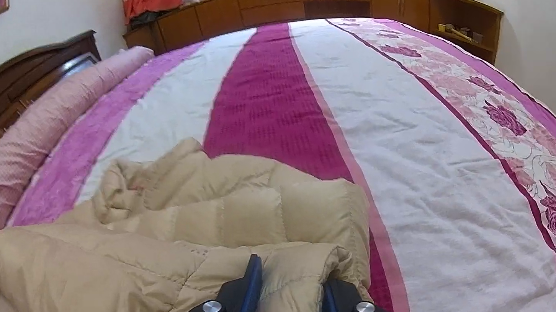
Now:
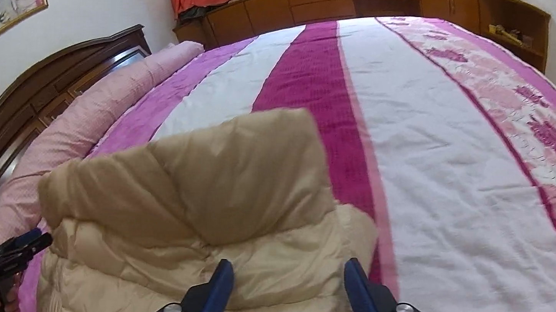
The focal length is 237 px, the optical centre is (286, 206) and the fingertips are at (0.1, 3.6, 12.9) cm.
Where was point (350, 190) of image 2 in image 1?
[327, 172]
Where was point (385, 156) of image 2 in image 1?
[356, 140]
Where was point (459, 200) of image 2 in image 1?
[433, 173]
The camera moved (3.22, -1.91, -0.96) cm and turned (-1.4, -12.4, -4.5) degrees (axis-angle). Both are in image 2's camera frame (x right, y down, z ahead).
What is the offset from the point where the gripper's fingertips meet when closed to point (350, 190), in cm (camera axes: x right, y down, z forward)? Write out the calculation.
Same point in image 1: (327, 172)
Lens distortion: small
Without the rotation = (327, 172) rotated by (1.4, 12.4, 4.5) degrees = (386, 169)
Shift in x = 386 - 350 = 36 px
Pixels from centre = 386 - 286 = 100 px
Depth = (focal length * move right - pixels from centre * move ahead) / shift = (237 * 3.22 - 100 * (-0.96)) / 36 = (763.14 - (-96)) / 36 = 859.14 / 36 = 23.9 cm
Right of the camera ≈ 6.6 cm
Down from the camera ≈ -1.7 cm
Offset = (right, down, depth) - fingertips = (6.6, -1.7, 23.9) - (0.1, 3.6, 12.9) = (6.5, -5.3, 11.0) cm
Between the fingers? no
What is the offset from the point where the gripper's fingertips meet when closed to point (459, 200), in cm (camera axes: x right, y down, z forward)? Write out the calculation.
Same point in image 1: (433, 173)
Lens distortion: too large to triangulate
Depth ≈ 18.1 cm
Right of the camera ≈ 16.3 cm
Down from the camera ≈ -0.6 cm
Offset = (right, down, depth) - fingertips = (16.3, -0.6, 18.1) - (0.1, 3.6, 12.9) = (16.2, -4.2, 5.2) cm
Between the fingers? no
